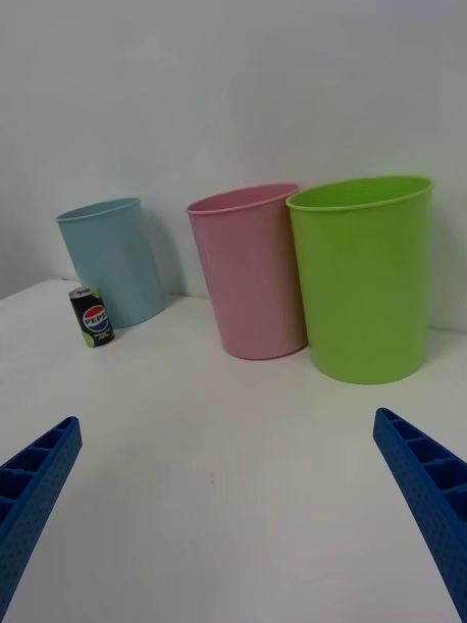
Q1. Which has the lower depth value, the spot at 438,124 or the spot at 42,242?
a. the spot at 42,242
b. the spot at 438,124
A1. b

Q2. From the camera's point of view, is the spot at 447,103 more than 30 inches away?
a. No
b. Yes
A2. a

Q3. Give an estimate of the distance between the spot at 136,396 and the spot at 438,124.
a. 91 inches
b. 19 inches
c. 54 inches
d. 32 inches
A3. b

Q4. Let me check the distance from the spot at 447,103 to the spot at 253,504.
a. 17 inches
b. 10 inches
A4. a

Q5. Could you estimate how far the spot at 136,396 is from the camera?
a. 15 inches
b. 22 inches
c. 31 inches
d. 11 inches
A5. b

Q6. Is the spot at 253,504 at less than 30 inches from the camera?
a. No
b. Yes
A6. b

